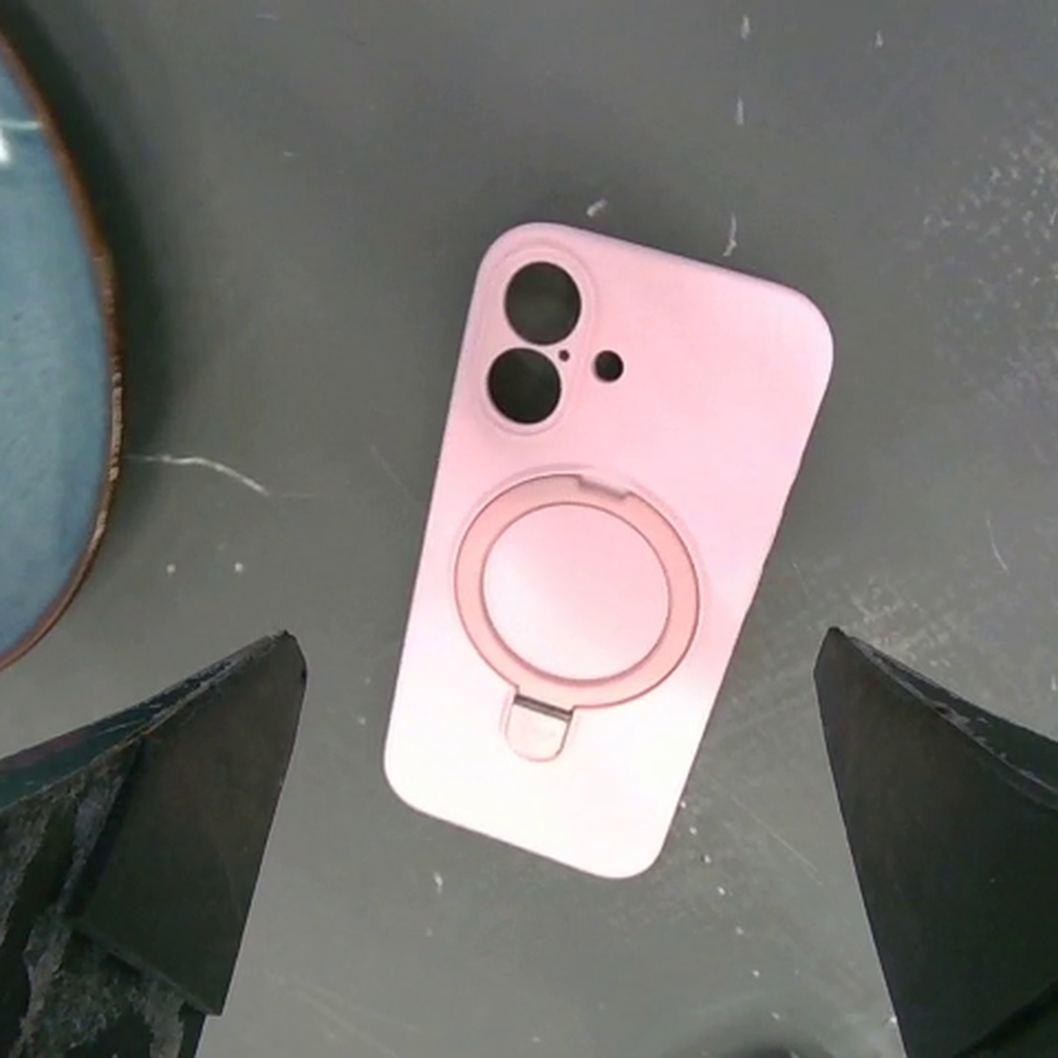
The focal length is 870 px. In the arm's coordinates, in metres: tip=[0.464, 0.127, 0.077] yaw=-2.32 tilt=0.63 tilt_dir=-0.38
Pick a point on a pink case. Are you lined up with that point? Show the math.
Pink case: pixel (598, 538)
Spot straight below the gripper: (617, 568)
Offset right in the image ≈ -0.005 m
Offset up in the image ≈ 0.007 m
Image right, in the arm's axes = (cos(yaw), sin(yaw)) = (cos(-2.32), sin(-2.32)) = (-0.681, -0.732)
Image up, in the arm's axes = (-sin(yaw), cos(yaw)) = (0.732, -0.681)
Move = offset right × image right + offset up × image up = -0.005 × (-0.681, -0.732) + 0.007 × (0.732, -0.681) = (0.009, -0.001) m
Goal = tip + move = (0.464, 0.127) + (0.009, -0.001) = (0.473, 0.126) m
Length of the move = √(0.009² + (-0.001)²) = 0.009 m
Lined up (within 0.02 m)? 0.009 < 0.02, so yes
